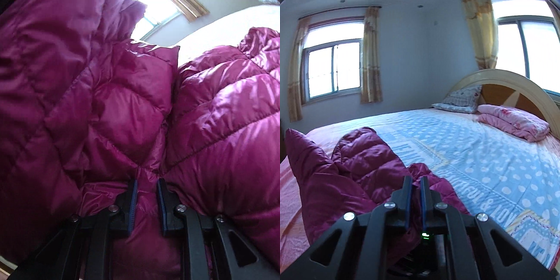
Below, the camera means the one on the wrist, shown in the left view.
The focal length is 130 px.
1. nearer the camera? point (152, 36) or point (146, 185)
point (146, 185)
2. Along the camera's depth axis, how much farther is point (140, 186) than point (175, 218) in inches?
1.2
3. Quick one: depth of point (147, 161) in inches?
4.0
4. How far is point (76, 155) from me, looking through this camera in inches?
3.1
